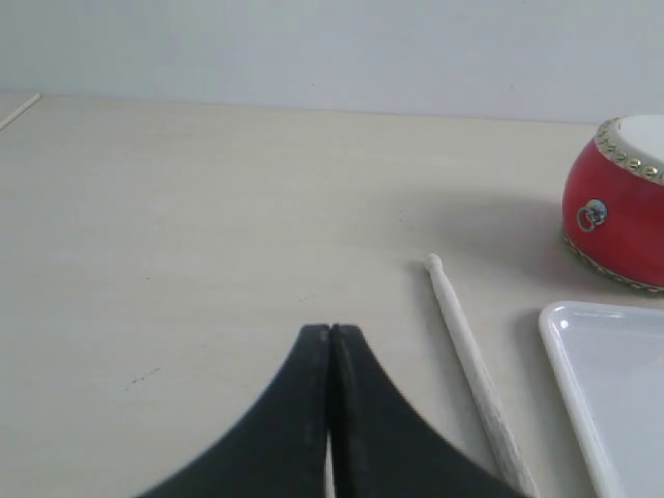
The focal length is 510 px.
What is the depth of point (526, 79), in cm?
67.7
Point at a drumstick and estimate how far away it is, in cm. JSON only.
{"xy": [505, 450], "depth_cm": 28.9}
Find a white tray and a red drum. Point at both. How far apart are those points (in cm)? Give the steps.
White tray: pixel (605, 350), depth ≈ 36.0 cm
Red drum: pixel (614, 189), depth ≈ 39.5 cm
Offset in the image plane ≈ 11.8 cm
Depth offset = 39.5 − 36.0 = 3.5 cm
Straight-line distance = √(offset in the image plane² + depth offset²) = √(11.8² + 3.5²) = 12.3 cm
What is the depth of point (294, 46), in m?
0.655
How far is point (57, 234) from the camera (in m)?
0.436
